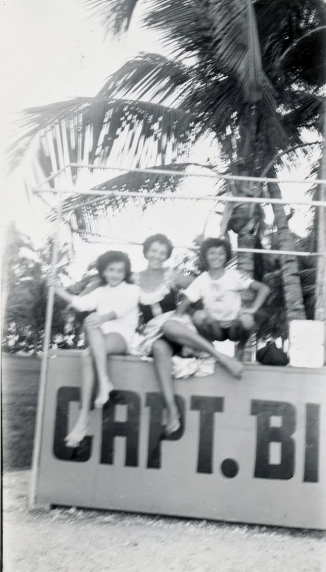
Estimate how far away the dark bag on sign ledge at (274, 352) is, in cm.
338.3
